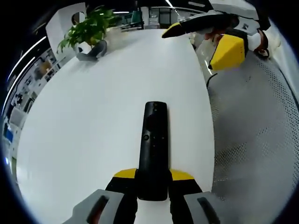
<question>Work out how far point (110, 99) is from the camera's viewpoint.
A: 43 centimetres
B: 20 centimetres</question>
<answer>B</answer>
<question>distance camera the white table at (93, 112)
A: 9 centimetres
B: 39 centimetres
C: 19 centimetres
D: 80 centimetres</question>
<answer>C</answer>
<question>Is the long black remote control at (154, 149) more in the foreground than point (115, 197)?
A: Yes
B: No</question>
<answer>B</answer>
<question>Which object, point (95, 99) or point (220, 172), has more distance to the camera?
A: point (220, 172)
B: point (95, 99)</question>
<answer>B</answer>
